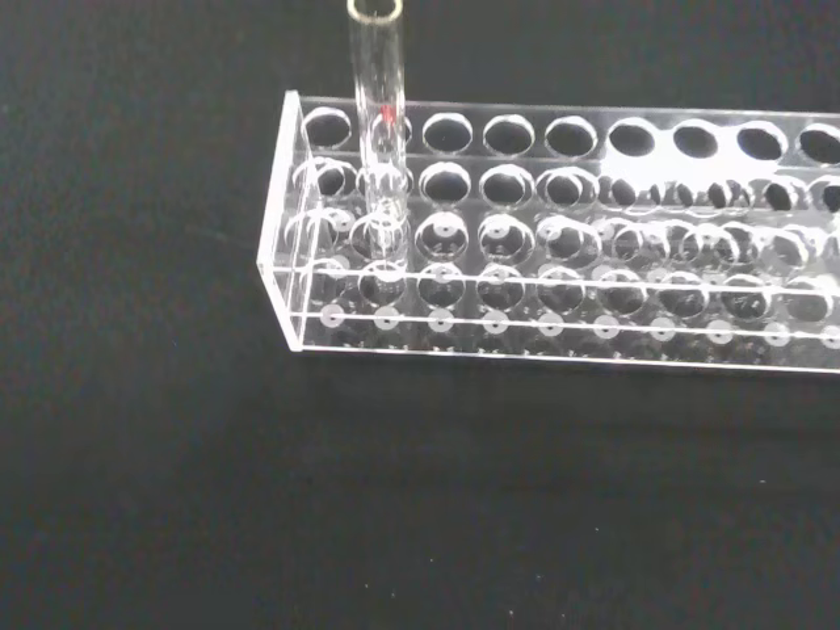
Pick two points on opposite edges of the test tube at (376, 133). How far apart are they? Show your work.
Physical size: about 1.6 cm
Edge pixels: (360, 134), (404, 133)
Apparent size = sqrt((404 - 360)^2 + (134 - 133)^2) = 44 px
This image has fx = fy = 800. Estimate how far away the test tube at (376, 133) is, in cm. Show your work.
Depth = focal length * physical size / apparent size = 800 * 1.6 / 44 = 29.1 cm
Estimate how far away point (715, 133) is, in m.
0.317
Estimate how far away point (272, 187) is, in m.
0.298
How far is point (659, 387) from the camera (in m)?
0.343
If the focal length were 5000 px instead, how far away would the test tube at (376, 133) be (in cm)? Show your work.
Depth = focal length * physical size / apparent size = 5000 * 1.6 / 44 = 181.8 cm
